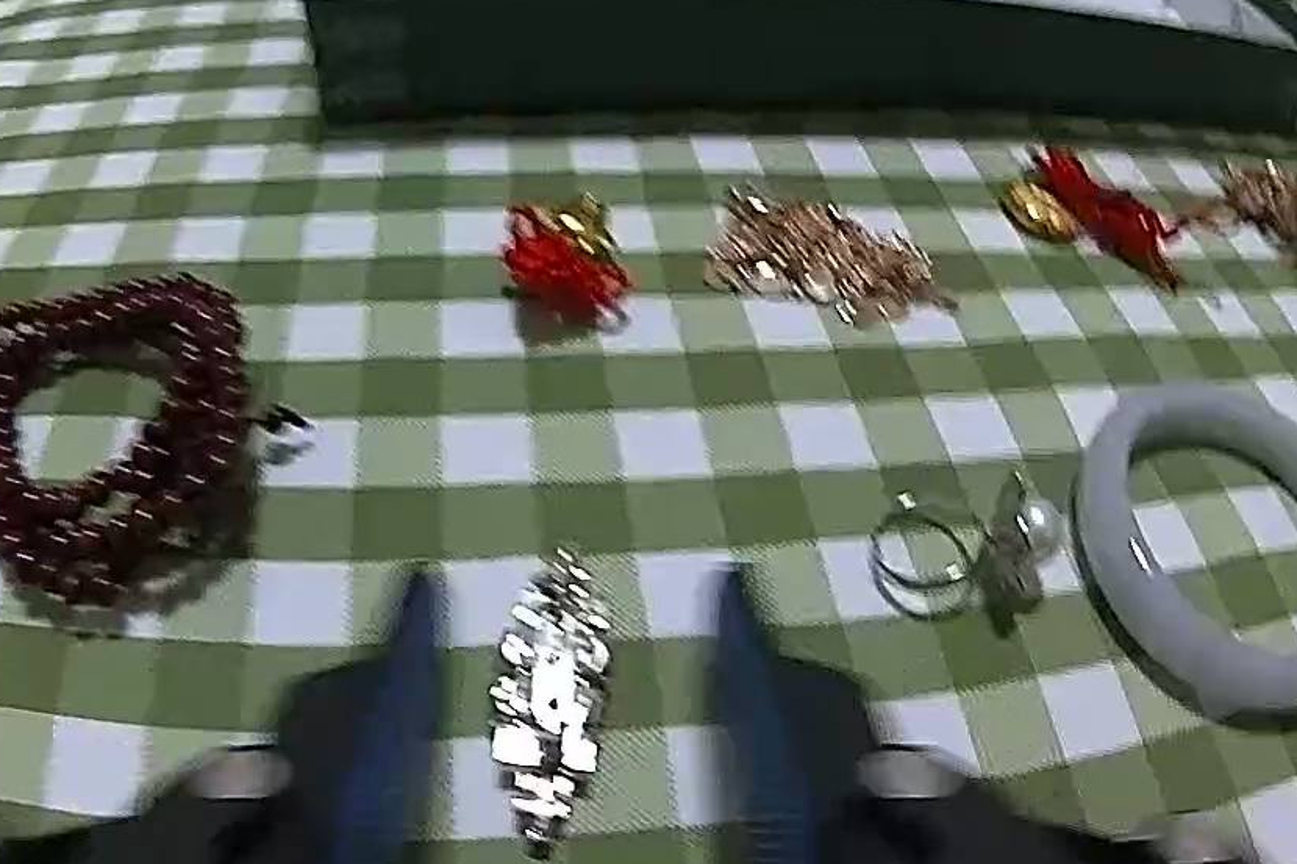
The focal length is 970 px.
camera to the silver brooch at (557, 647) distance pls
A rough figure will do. ~13 cm
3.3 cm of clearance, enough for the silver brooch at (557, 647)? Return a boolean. true
